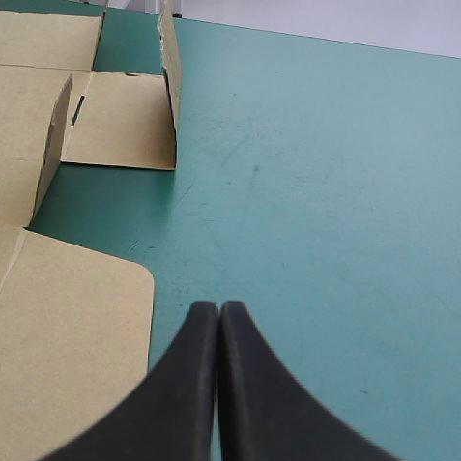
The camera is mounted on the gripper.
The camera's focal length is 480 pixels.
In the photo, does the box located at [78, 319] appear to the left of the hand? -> Yes
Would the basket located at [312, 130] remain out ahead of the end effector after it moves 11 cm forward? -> Not visible
